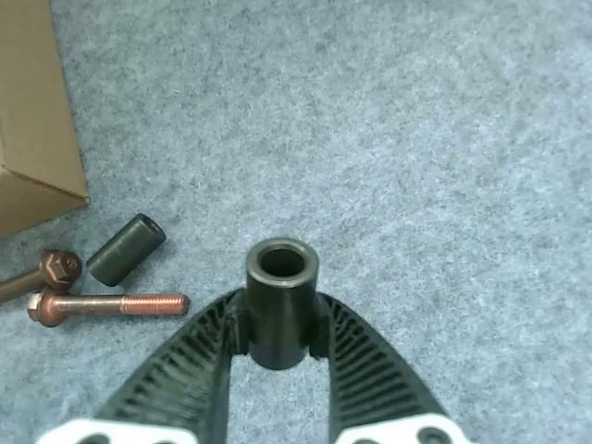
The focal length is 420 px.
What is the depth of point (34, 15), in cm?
23.0
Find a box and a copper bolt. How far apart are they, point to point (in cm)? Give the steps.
Box: at (42, 175), depth ≈ 19.0 cm
Copper bolt: at (50, 305), depth ≈ 19.9 cm
Gap in the image plane ≈ 6.1 cm
Depth gap = 19.9 − 19.0 = 0.9 cm
Distance = √(gap in the image plane² + depth gap²) = √(6.1² + 0.9²) = 6.2 cm
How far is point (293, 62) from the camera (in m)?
0.219
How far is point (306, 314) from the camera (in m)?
0.111
